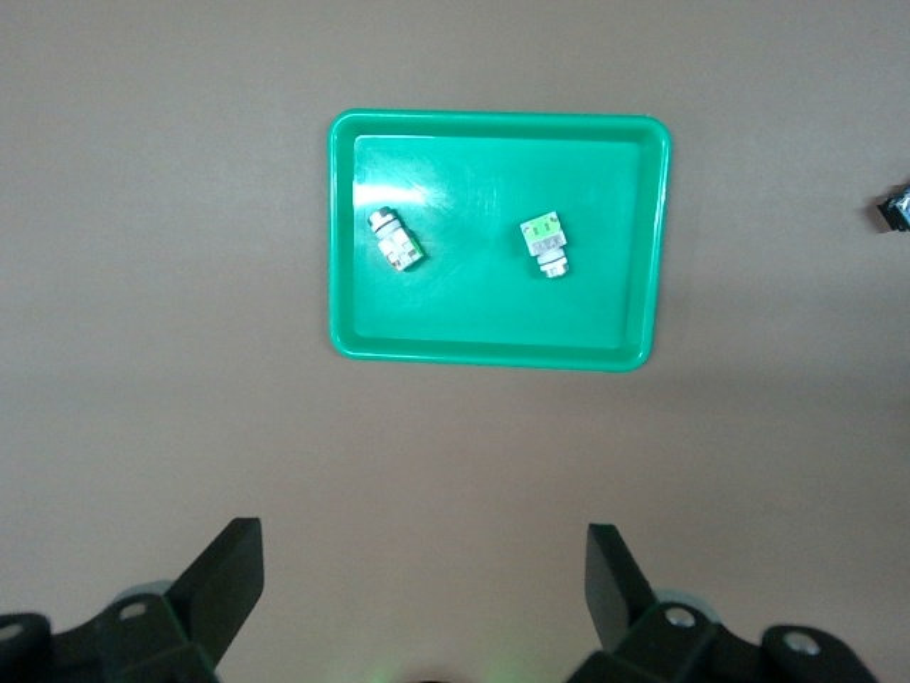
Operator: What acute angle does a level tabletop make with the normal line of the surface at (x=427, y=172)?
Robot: About 89 deg.
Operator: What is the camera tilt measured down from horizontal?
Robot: About 79 deg.
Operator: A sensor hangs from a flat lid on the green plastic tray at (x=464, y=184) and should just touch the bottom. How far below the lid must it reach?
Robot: About 2.4 cm.
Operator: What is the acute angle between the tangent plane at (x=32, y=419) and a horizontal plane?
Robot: About 0 deg.
